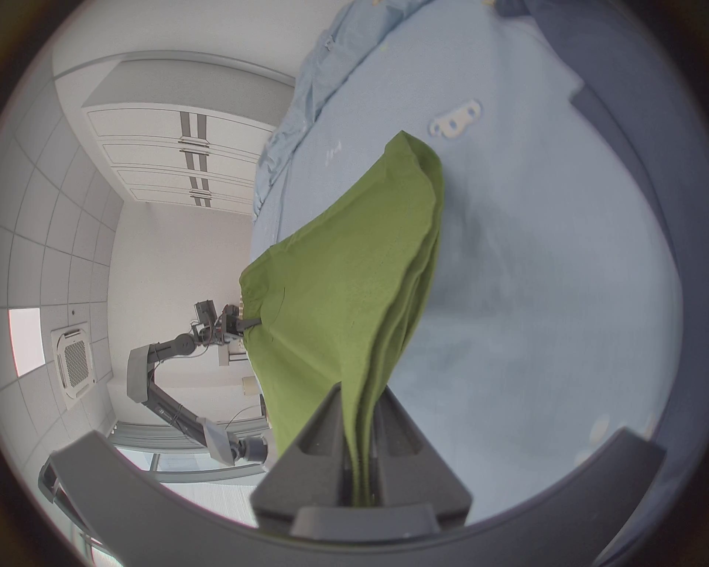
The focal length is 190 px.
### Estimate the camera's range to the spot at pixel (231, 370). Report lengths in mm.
Roughly 2876 millimetres

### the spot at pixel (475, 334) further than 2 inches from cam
Yes

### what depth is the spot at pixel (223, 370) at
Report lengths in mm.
Roughly 2803 millimetres

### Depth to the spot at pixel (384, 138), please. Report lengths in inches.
Roughly 7.5 inches

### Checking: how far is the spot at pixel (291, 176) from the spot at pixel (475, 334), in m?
Roughly 0.606 metres

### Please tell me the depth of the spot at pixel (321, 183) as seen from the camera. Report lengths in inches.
Roughly 12.7 inches

